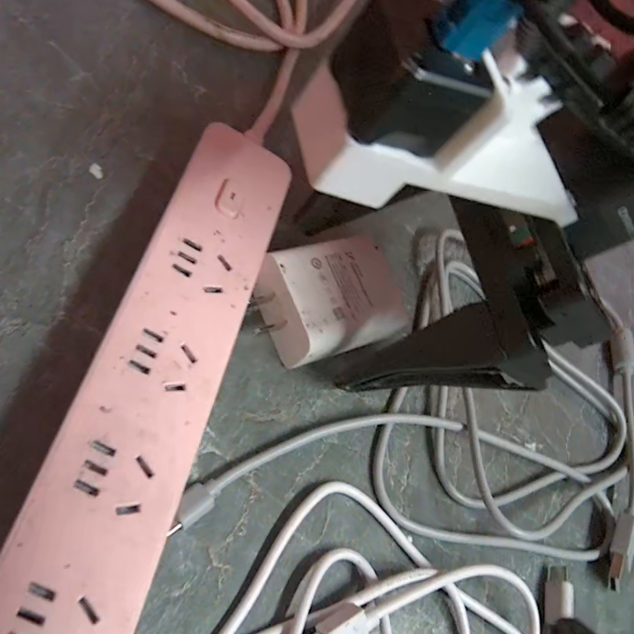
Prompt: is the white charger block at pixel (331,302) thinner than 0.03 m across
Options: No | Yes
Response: No

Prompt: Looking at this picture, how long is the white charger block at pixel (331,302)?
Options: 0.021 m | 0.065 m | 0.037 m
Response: 0.065 m

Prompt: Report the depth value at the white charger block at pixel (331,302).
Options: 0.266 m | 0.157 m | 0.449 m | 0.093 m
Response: 0.266 m

